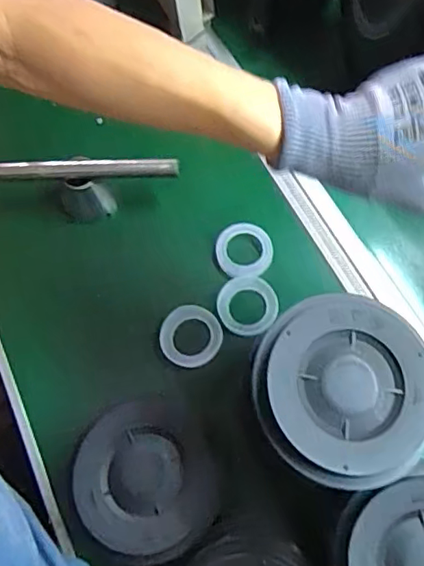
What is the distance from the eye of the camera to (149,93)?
339 millimetres

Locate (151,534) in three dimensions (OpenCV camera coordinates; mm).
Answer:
(-45, 188, 428)

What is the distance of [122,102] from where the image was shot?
355 mm

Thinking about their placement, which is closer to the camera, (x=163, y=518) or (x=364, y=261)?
(x=163, y=518)

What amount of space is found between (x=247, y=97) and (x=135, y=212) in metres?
0.275

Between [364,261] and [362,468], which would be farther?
[364,261]

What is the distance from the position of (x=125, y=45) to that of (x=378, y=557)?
37.1cm

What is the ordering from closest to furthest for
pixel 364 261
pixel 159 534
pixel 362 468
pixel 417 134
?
pixel 417 134, pixel 362 468, pixel 159 534, pixel 364 261

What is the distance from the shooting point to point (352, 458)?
33.9 cm

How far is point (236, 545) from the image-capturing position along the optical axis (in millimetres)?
409

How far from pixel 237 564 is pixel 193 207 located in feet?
1.117

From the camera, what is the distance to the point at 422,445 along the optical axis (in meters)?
0.341

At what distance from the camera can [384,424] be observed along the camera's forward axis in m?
0.347

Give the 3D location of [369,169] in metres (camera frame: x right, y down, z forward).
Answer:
(0.098, -0.071, 0.329)

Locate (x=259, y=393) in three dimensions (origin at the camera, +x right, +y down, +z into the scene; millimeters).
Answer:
(32, 72, 362)

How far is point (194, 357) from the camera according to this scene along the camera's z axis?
0.524 meters

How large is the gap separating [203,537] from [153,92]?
0.329 m

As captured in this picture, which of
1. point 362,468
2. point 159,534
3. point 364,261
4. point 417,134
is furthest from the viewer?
point 364,261

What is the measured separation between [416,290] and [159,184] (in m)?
0.301

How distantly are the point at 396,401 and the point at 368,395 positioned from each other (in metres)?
0.018

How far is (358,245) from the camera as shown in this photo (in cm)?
57.6

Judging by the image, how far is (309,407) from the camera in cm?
35.2

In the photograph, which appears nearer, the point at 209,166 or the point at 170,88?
the point at 170,88
